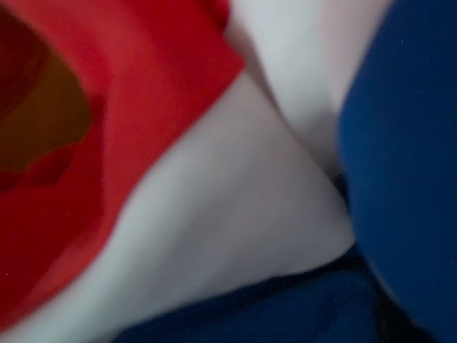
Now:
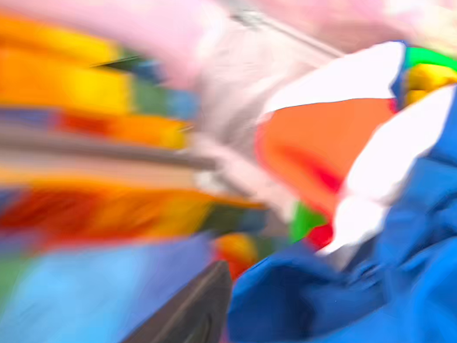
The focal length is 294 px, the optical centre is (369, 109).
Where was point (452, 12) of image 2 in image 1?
out of view
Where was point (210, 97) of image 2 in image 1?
out of view
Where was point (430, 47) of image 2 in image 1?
out of view
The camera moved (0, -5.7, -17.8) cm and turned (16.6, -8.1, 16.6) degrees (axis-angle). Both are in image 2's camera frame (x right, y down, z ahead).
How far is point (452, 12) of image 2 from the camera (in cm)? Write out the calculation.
In image 1: out of view, so can't triangulate
Depth ≈ 24.0 cm
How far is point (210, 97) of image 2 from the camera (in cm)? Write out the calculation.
In image 1: out of view, so can't triangulate
Depth ≈ 57.7 cm
